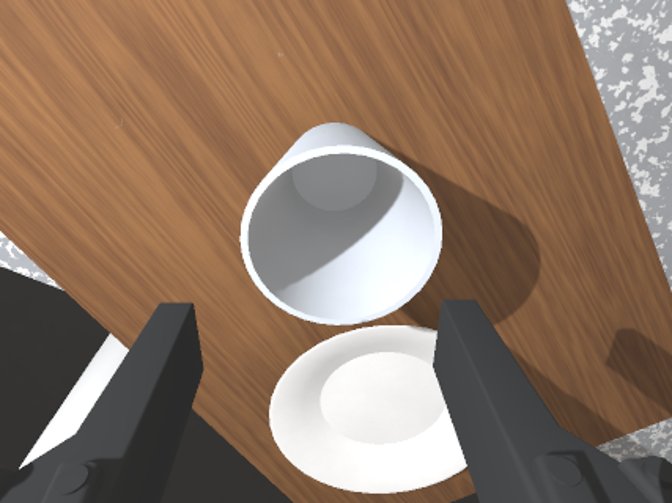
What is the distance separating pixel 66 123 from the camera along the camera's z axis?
241 millimetres

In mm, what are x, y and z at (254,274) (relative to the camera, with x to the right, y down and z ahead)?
(-35, 9, 181)

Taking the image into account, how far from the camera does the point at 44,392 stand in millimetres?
1468

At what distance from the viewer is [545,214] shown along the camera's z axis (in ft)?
0.92

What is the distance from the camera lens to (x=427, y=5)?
0.22 m

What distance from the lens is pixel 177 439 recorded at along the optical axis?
10.0 centimetres

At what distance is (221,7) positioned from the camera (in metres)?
0.21

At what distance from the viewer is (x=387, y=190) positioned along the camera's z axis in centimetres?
23.7

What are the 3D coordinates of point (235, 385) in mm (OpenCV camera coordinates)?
(-79, 104, 343)

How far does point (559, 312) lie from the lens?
1.042 ft
